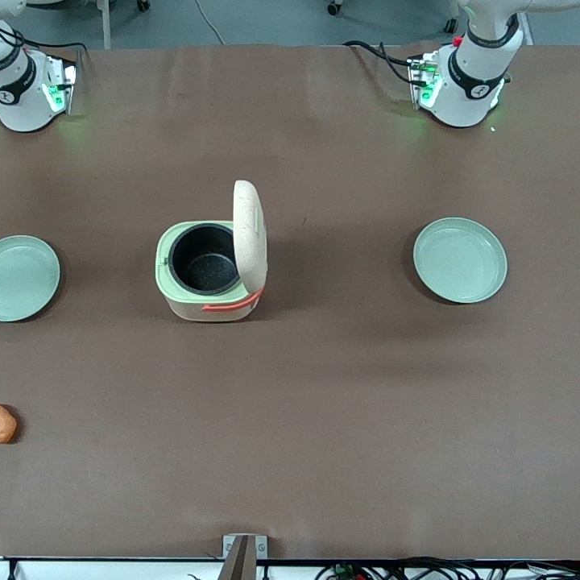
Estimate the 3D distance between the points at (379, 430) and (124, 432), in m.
0.497
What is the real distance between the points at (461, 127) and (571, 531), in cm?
88.0
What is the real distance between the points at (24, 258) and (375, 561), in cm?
93.5
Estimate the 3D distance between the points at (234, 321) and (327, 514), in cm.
41.0
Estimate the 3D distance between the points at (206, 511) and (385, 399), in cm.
40.5
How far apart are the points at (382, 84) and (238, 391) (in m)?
0.844
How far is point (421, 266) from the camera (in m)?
1.147
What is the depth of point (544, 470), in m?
1.000
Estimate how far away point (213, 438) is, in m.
1.030
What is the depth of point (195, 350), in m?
1.097
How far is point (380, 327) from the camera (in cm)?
109.8
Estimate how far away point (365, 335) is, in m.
1.098
